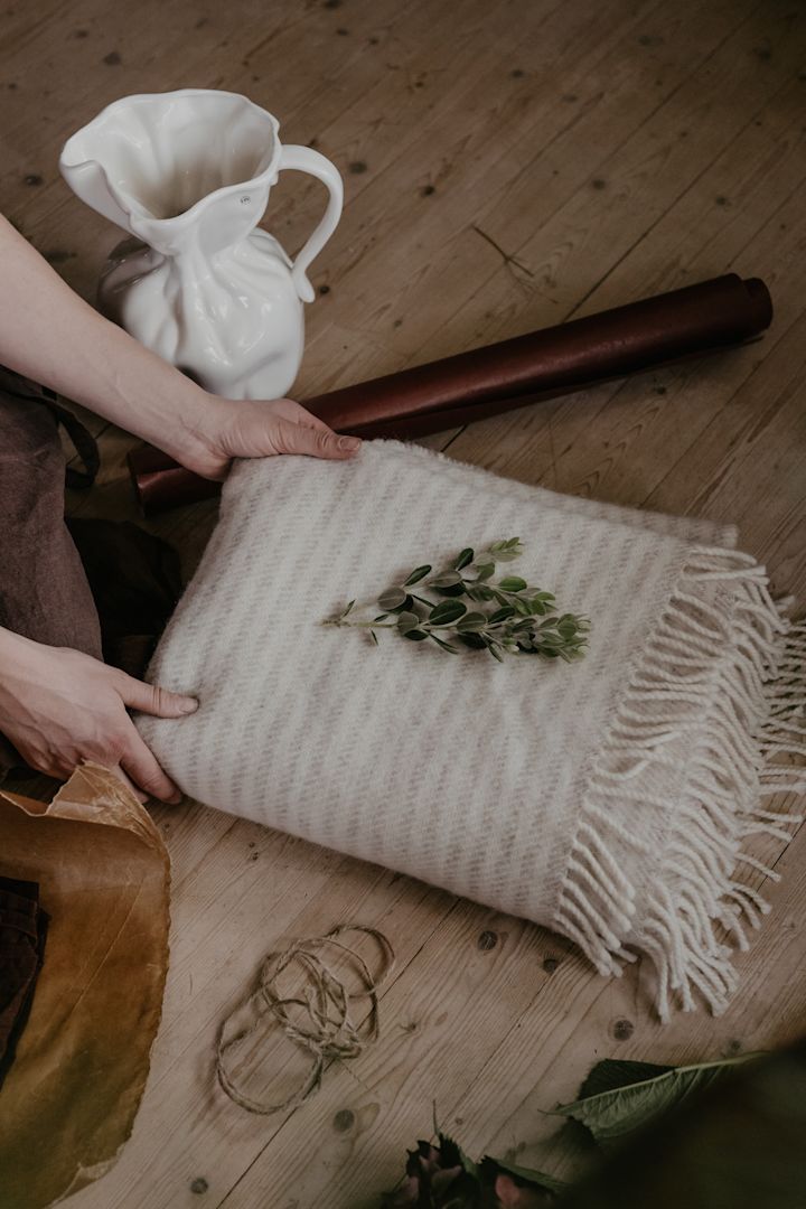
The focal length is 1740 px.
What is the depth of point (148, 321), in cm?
131.7
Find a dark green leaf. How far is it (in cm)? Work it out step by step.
Position in the image: (636, 1094)
Edge pixels: (561, 1114), (744, 1060)
Span in the image = sqrt((744 - 561)^2 + (1114 - 1060)^2) = 191 px
Real span ≈ 12.4 cm
Distance from the camera = focal length * real span / span in the image = 1740 * 12.4 / 191 = 113.0 cm
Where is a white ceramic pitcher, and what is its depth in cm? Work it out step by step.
Position in the image: (202, 233)
Edge pixels: (147, 93), (264, 397)
Span in the image = sqrt((264 - 147)^2 + (397 - 93)^2) = 326 px
Real span ≈ 24.5 cm
Distance from the camera = focal length * real span / span in the image = 1740 * 24.5 / 326 = 130.8 cm
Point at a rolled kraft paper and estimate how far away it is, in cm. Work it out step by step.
Position in the image: (512, 375)
Edge pixels: (134, 481), (767, 298)
Span in the image = sqrt((767 - 134)^2 + (481 - 298)^2) = 659 px
Real span ≈ 51.8 cm
Distance from the camera = focal length * real span / span in the image = 1740 * 51.8 / 659 = 136.8 cm
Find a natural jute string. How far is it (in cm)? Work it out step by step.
Position in the image: (317, 1009)
Edge pixels: (230, 1098), (382, 934)
Span in the image = sqrt((382 - 230)^2 + (1098 - 934)^2) = 224 px
Real span ≈ 15.2 cm
Distance from the camera = focal length * real span / span in the image = 1740 * 15.2 / 224 = 118.1 cm
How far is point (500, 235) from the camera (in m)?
1.523
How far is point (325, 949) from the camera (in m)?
1.205
